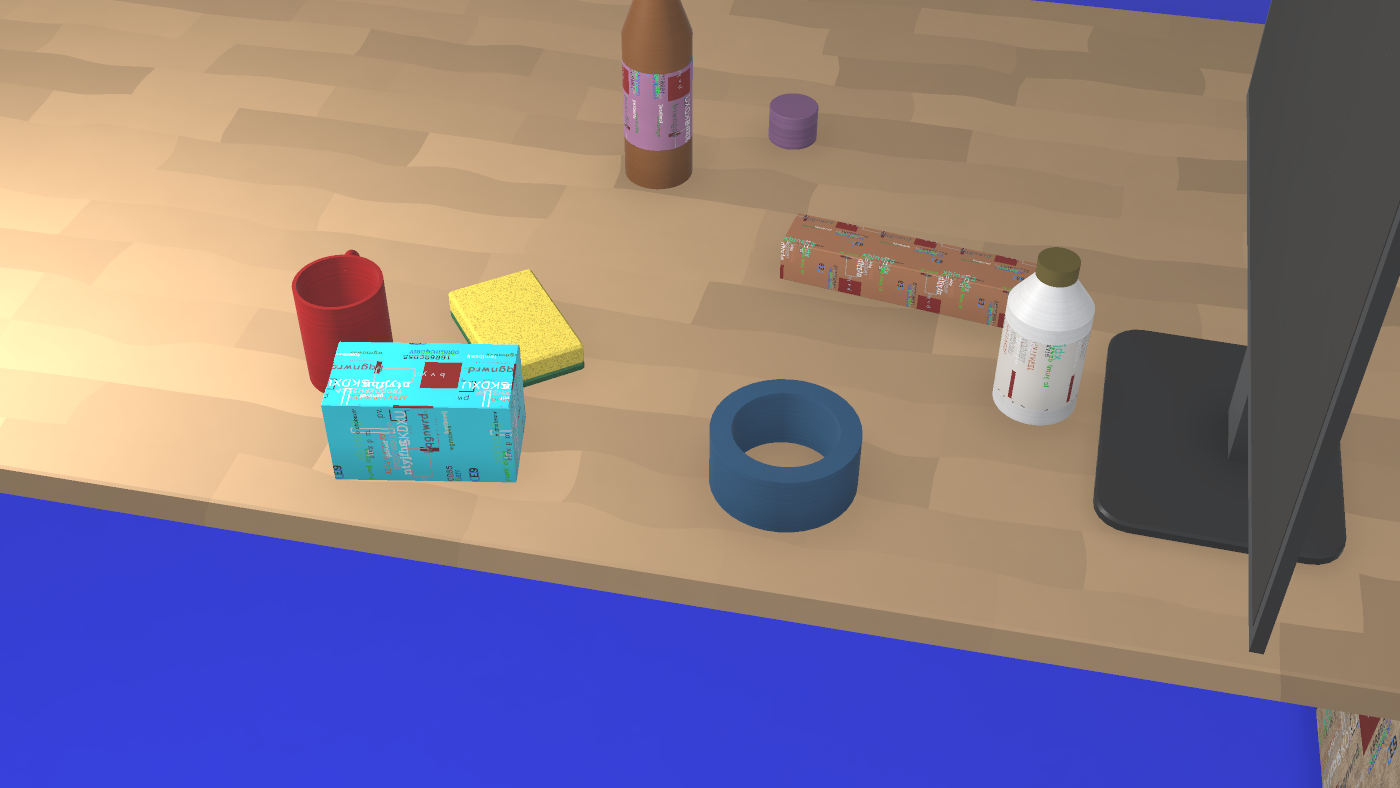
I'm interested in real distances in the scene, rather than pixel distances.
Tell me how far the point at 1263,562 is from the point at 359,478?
614mm

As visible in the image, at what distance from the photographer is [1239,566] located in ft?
3.667

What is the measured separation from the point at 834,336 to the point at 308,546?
1.270m

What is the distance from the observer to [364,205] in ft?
4.690

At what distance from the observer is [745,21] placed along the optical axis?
1675 mm

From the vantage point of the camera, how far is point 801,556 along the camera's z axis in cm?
112.2

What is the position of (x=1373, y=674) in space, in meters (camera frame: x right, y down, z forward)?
(0.428, 0.178, 1.049)

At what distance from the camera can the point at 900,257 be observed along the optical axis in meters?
1.314

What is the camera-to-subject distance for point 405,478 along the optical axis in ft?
3.848

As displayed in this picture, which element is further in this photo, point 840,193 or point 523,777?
point 523,777

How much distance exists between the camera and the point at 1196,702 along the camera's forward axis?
84.65 inches

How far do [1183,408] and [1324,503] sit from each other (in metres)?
0.125

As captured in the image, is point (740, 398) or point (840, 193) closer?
point (740, 398)

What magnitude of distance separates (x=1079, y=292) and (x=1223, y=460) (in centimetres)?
16.0

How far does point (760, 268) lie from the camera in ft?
4.478

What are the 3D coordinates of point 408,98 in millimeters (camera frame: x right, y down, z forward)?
(-276, -280, 1561)

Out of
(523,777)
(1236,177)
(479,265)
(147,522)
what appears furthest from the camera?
(147,522)
